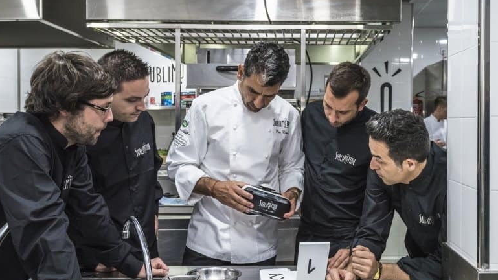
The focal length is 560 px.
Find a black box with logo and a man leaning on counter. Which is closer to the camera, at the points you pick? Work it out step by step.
Black box with logo: pixel (267, 202), depth ≈ 205.7 cm
Man leaning on counter: pixel (127, 163), depth ≈ 230.2 cm
Compare the depths: 205.7 < 230.2
Answer: black box with logo
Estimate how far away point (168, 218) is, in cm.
322.4
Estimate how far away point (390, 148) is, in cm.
182.1
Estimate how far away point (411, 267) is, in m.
1.859
